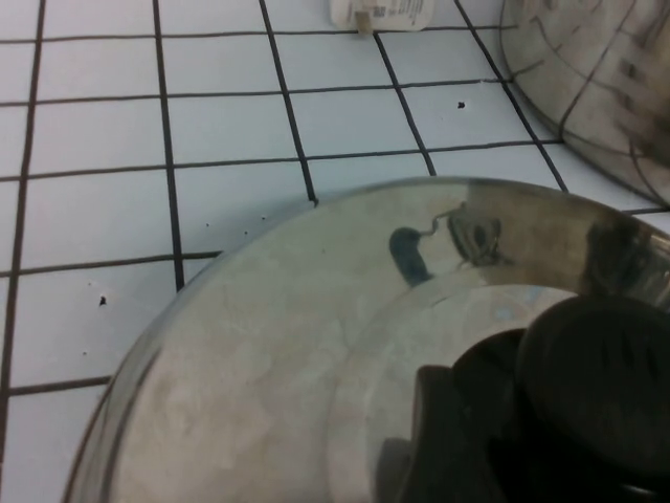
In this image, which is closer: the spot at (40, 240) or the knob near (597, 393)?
The knob near (597, 393) is closer.
